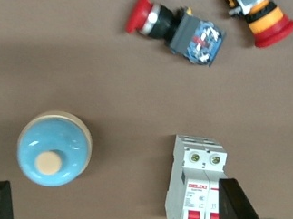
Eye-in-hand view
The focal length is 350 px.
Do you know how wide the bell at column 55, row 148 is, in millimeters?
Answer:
Best guess: 61 millimeters.
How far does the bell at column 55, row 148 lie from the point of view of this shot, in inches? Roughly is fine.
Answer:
Approximately 11 inches.
